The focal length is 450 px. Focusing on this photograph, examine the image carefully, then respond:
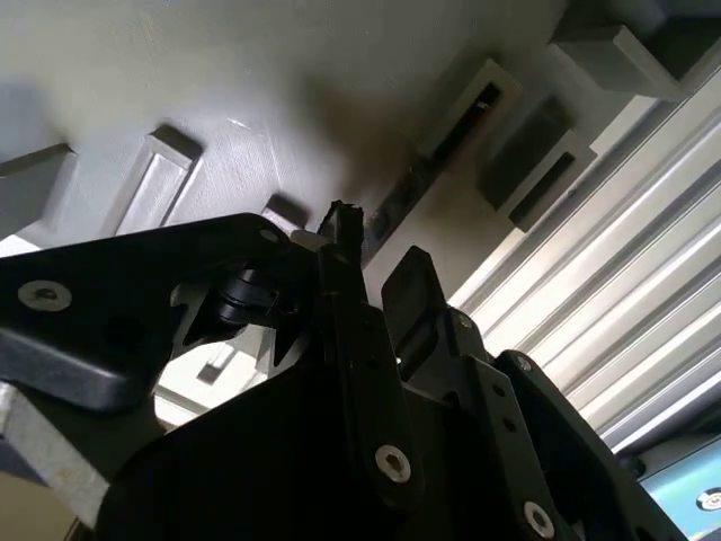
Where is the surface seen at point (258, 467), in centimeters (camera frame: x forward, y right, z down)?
(6.3, -1.4, 2.8)

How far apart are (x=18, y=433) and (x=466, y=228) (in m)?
0.156

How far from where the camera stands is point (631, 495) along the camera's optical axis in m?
0.081

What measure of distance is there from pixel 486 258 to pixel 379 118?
0.074 metres

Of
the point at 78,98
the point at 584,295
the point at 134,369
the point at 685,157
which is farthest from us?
the point at 584,295

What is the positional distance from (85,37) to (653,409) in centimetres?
31.2

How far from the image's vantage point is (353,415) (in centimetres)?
6.8

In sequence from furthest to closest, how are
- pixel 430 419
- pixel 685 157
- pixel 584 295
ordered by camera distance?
pixel 584 295
pixel 685 157
pixel 430 419

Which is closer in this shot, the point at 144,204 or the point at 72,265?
the point at 72,265

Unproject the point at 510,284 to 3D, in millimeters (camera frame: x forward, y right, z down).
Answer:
(204, 70, 7)

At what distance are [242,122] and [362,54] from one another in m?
0.048

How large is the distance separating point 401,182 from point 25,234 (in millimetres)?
151

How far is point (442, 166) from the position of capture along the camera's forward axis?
14.7 cm

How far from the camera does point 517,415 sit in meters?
0.086

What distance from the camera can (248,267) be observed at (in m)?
0.096

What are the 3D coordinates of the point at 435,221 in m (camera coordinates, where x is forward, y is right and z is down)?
(0.180, 0.031, -0.019)

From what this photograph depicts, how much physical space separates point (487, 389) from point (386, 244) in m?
0.084

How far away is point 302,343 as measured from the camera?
0.099m

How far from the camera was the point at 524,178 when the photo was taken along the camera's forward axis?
15.2 centimetres

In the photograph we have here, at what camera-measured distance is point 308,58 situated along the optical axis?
15.1cm

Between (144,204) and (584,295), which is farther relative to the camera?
(584,295)

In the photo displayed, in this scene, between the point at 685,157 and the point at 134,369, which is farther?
the point at 685,157

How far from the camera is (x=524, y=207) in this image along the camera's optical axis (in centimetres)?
15.9
